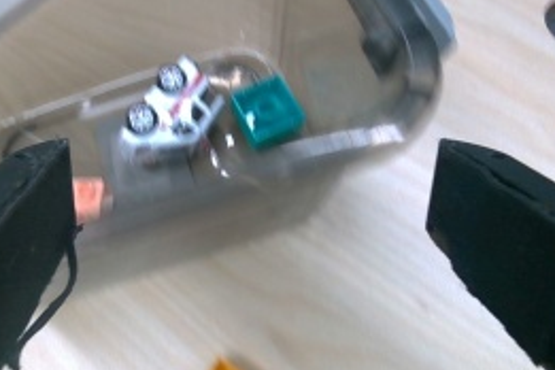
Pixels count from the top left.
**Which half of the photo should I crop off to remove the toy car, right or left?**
Left

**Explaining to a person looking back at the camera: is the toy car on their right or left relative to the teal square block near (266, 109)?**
Right

